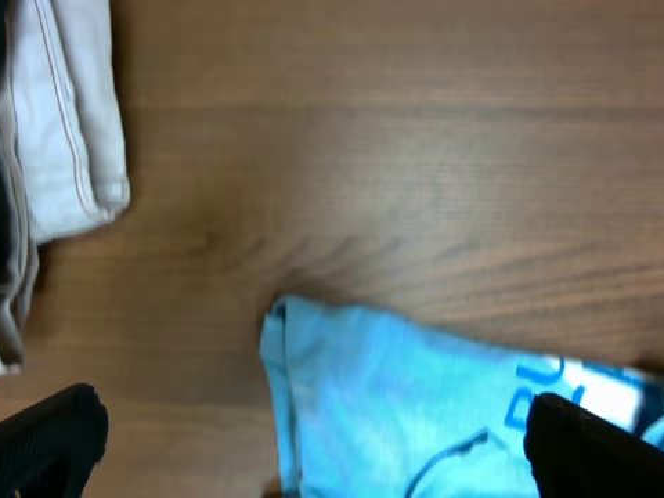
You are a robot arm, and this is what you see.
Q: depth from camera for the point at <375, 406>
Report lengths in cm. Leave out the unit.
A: 29.0
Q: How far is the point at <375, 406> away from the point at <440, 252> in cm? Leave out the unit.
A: 11.1
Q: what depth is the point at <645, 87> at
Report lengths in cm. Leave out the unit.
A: 30.4
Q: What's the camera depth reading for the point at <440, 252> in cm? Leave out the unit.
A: 31.0
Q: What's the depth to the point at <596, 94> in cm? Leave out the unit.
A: 30.4
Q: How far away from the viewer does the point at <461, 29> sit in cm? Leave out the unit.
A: 30.0
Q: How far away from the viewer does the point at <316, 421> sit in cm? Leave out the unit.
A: 28.9
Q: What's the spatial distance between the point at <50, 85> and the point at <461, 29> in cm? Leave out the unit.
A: 25.1
